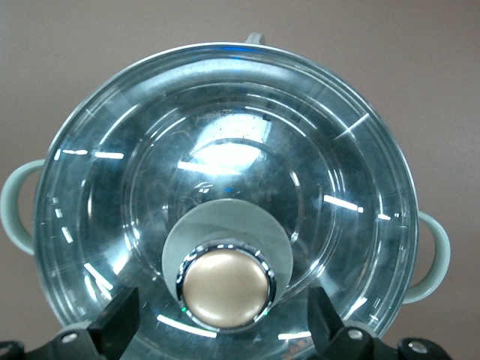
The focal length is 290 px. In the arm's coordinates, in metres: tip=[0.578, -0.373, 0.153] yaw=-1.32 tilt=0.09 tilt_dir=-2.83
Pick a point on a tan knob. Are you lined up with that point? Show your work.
Tan knob: pixel (226, 284)
Going straight down, the gripper lands at: (224, 293)
Error right in the picture ≈ 0.004 m
Error up in the picture ≈ 0.022 m
Picture right, in the arm's axes = (cos(yaw), sin(yaw)) = (cos(-1.32), sin(-1.32)) = (0.248, -0.969)
Picture up, in the arm's axes = (-sin(yaw), cos(yaw)) = (0.969, 0.248)
Move = error right × picture right + error up × picture up = 0.004 × (0.248, -0.969) + 0.022 × (0.969, 0.248) = (0.022, 0.002) m
Target = tip + move = (0.578, -0.373) + (0.022, 0.002) = (0.600, -0.371) m
Length of the move = √(0.022² + 0.002²) = 0.022 m
Lined up (within 0.02 m)? 0.022 ≥ 0.02, so no
